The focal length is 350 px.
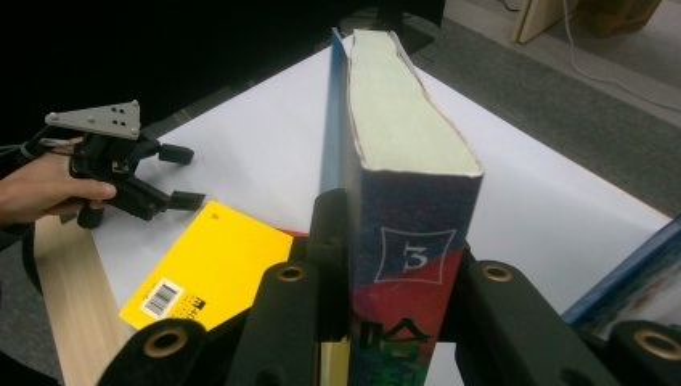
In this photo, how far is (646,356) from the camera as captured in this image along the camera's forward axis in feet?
0.179

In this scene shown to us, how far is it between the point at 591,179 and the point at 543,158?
0.178 ft

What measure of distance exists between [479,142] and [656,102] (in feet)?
4.348

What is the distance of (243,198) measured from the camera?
42.9cm

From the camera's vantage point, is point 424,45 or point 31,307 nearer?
point 31,307

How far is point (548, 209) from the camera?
37.7 centimetres

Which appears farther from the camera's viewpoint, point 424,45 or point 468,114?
point 424,45

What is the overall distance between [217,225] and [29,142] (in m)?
0.207

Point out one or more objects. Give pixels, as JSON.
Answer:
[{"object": "book", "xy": [402, 121]}]

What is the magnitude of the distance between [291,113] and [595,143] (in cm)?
118.5

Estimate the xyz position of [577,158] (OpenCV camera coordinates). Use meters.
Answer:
(0.808, -0.118, 1.179)

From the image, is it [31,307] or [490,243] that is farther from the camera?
[31,307]

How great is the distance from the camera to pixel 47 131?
351 millimetres

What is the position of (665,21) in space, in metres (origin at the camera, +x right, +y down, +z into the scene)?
(1.428, -0.751, 1.529)

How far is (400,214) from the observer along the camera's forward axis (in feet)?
0.184

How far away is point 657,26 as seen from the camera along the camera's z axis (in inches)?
59.70

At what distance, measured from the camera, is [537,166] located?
16.15 inches

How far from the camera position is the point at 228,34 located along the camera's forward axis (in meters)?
1.022
